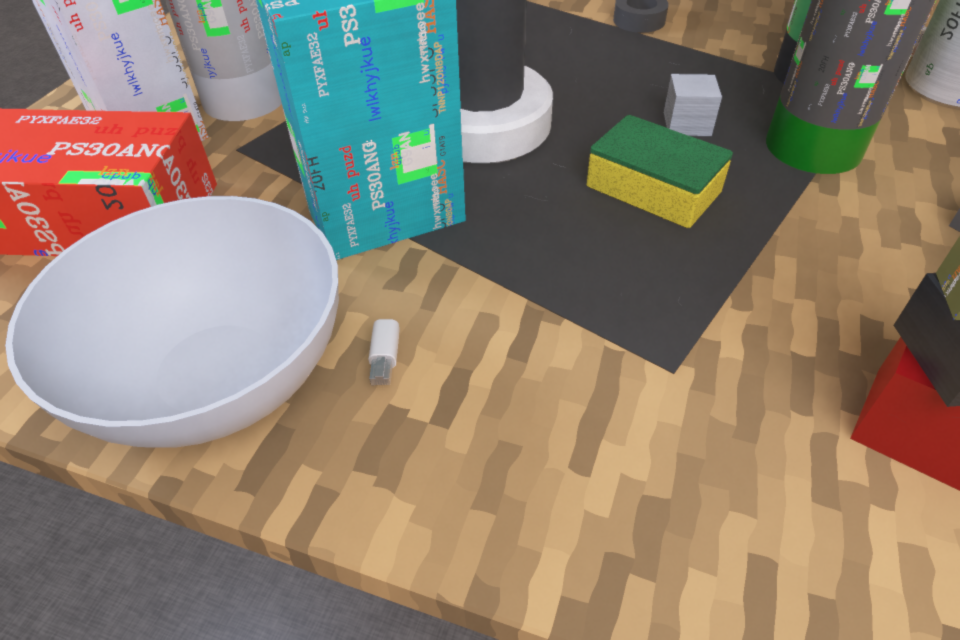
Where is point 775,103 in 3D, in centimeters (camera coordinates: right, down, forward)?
(26.5, -19.4, 61.4)

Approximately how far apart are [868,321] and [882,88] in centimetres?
17.9

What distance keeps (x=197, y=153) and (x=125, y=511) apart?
113.0 cm

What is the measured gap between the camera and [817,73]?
49.5 centimetres

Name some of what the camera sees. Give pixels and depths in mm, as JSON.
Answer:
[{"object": "plug", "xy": [383, 351], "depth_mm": 409}]

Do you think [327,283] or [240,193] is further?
[240,193]

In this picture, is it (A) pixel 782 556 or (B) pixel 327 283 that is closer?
(A) pixel 782 556

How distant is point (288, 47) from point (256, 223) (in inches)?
4.47

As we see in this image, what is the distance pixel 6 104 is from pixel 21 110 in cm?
248.4

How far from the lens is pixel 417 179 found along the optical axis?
46.5cm

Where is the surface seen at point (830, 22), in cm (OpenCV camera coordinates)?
(24.1, -20.5, 47.2)

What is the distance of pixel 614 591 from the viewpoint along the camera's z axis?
1.066 feet

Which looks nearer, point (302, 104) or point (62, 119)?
point (302, 104)

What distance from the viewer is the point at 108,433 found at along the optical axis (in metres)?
0.320

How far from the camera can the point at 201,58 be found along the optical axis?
1.877 ft

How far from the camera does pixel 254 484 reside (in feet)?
1.204

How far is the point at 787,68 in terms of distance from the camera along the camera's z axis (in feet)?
2.056

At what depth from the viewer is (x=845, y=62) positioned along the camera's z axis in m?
0.479
